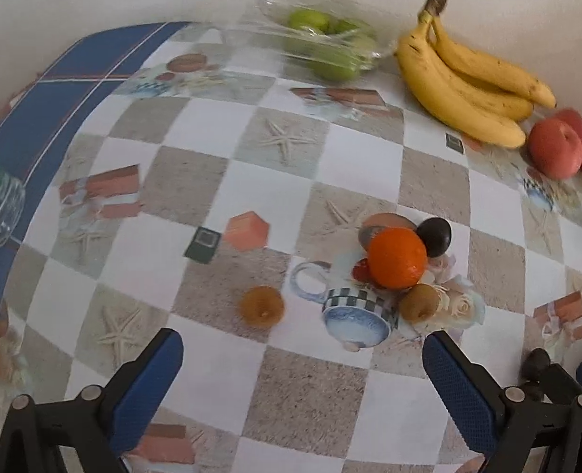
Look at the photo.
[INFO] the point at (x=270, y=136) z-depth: 23 centimetres
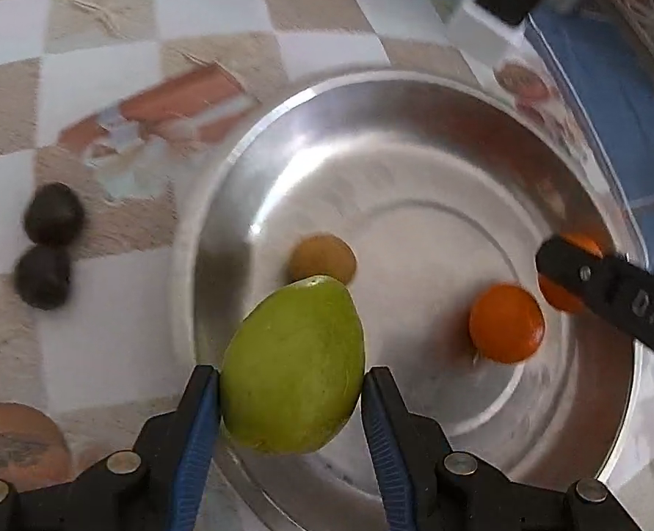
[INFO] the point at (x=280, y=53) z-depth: 23 centimetres
